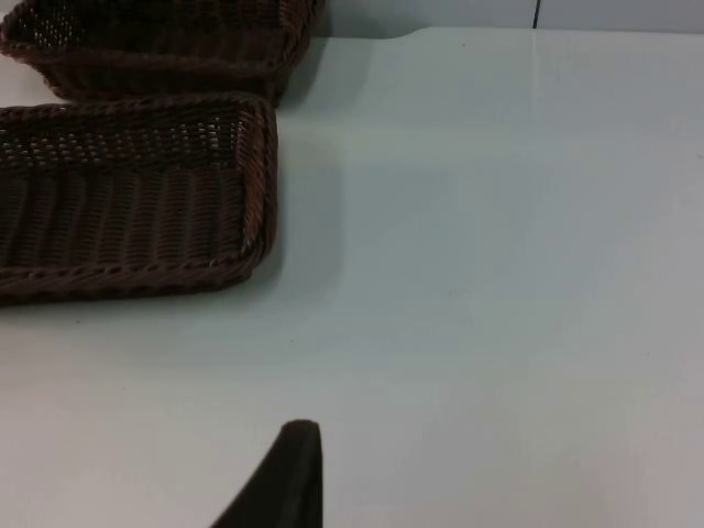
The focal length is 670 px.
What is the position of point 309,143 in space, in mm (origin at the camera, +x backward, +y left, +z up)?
(-612, 38, 128)

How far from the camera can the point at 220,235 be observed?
1.713ft

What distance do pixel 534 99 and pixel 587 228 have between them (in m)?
0.174

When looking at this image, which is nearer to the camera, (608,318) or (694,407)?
(694,407)

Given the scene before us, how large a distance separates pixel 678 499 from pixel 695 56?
0.484 meters

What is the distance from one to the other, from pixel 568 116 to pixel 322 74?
9.60 inches

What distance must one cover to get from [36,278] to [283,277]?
167mm

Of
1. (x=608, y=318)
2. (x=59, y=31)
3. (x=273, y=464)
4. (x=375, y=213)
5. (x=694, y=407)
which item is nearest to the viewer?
(x=273, y=464)

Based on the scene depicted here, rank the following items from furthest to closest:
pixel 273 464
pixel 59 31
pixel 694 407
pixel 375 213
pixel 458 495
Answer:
pixel 59 31 → pixel 375 213 → pixel 694 407 → pixel 458 495 → pixel 273 464

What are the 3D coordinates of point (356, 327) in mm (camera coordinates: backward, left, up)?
(-473, -4, -31)

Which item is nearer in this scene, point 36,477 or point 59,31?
point 36,477

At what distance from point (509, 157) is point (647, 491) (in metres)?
0.304

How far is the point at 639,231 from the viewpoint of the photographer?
52.2cm

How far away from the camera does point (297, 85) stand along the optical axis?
0.673 metres

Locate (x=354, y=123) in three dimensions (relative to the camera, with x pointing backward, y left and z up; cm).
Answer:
(-62.8, -0.4, 15.0)

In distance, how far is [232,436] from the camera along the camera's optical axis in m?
0.422

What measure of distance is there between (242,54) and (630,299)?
17.41 inches

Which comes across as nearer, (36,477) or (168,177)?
(36,477)

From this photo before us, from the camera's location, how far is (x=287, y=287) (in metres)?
0.500

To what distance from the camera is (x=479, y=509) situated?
0.385 m

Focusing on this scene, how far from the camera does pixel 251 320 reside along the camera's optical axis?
0.481 meters

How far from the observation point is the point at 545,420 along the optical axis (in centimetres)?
42.0

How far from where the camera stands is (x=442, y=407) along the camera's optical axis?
429mm
